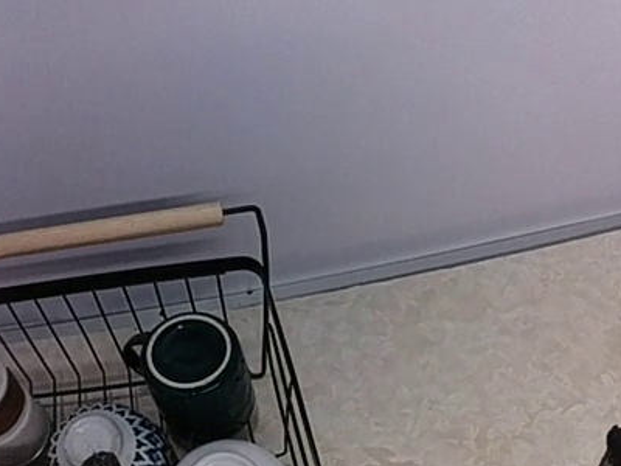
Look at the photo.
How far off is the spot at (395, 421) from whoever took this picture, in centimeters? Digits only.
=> 49.4
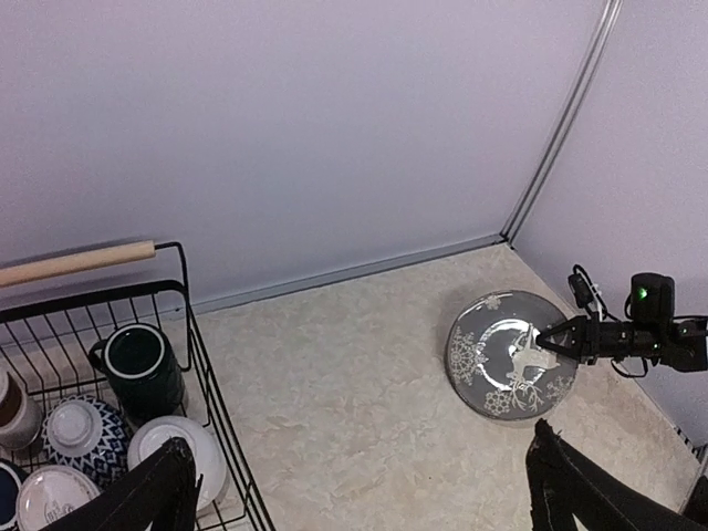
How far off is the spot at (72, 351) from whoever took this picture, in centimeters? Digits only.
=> 44.5
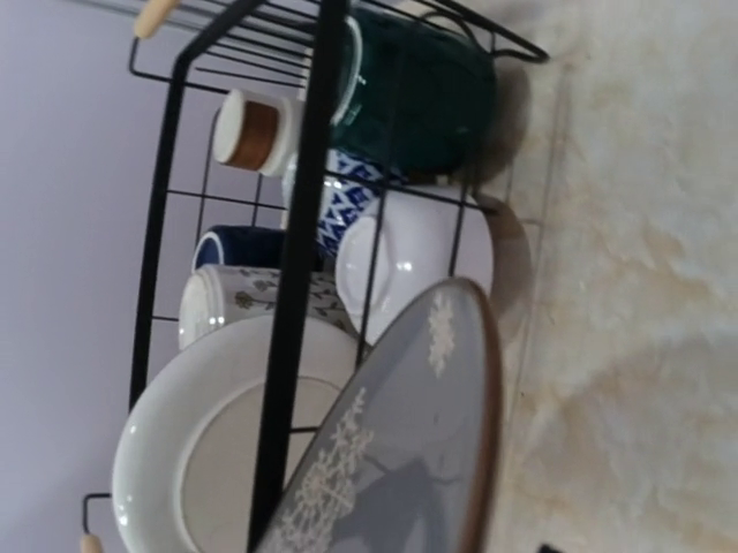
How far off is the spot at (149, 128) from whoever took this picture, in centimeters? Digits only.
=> 58.8
